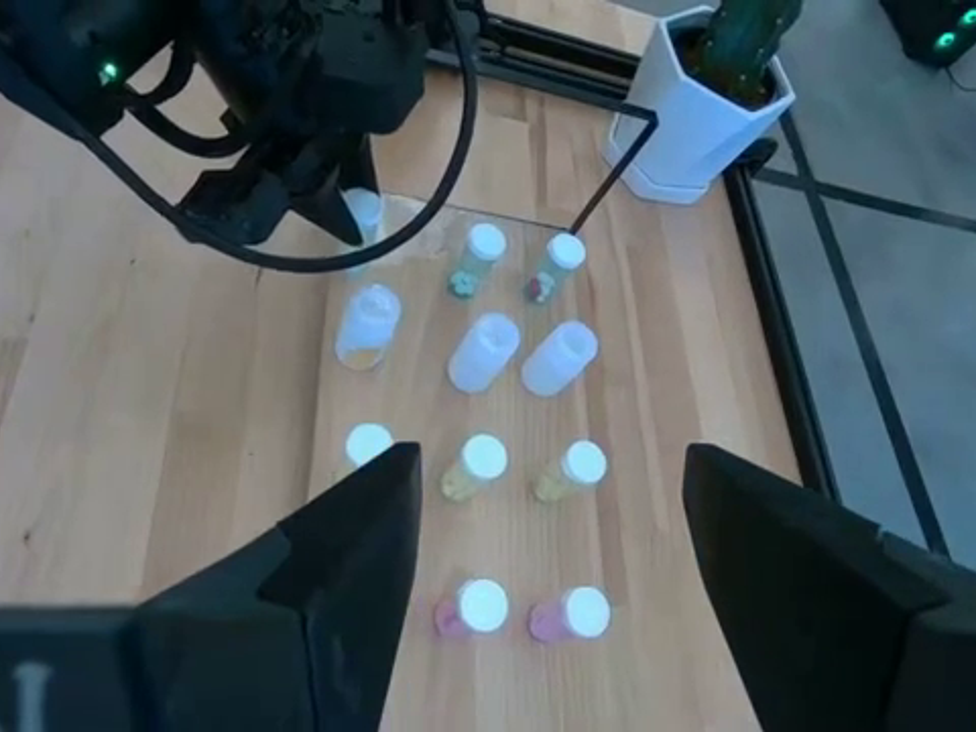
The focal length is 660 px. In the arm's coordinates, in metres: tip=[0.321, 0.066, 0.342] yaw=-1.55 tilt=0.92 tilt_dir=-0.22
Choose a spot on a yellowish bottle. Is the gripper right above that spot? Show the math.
Yellowish bottle: at (572, 476)
Going straight down, the gripper lands at: (331, 668)
Offset right in the image ≈ 0.122 m
Offset up in the image ≈ 0.101 m
Image right, in the arm's axes = (cos(yaw), sin(yaw)) = (cos(-1.55), sin(-1.55)) = (0.021, -1.000)
Image up, in the arm's axes = (-sin(yaw), cos(yaw)) = (1.000, 0.021)
Move = offset right × image right + offset up × image up = 0.122 × (0.021, -1.000) + 0.101 × (1.000, 0.021) = (0.104, -0.120) m
Target = tip + move = (0.321, 0.066) + (0.104, -0.120) = (0.425, -0.054) m
Length of the move = √(0.104² + (-0.120)²) = 0.159 m
Lined up (within 0.02 m)? 0.159 ≥ 0.02, so no
